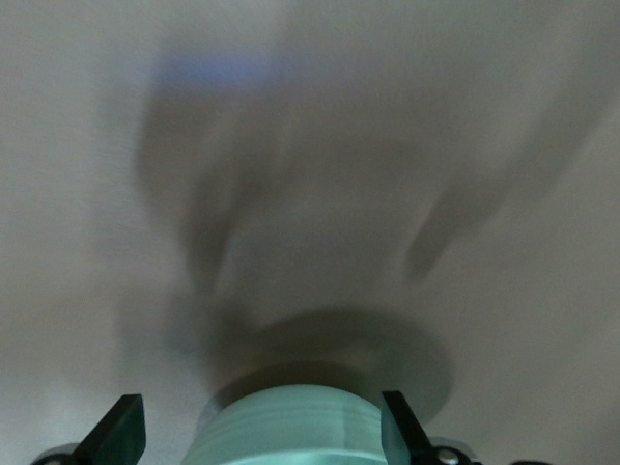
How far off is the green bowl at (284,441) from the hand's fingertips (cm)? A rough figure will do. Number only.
2
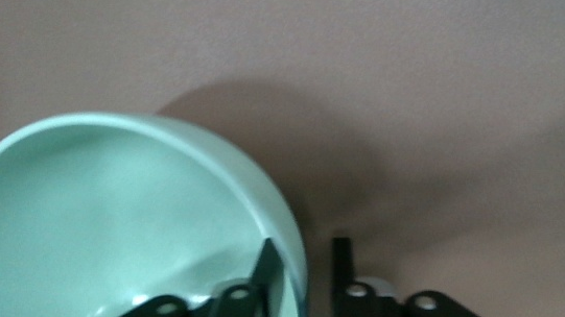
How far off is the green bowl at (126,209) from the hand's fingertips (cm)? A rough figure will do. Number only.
8
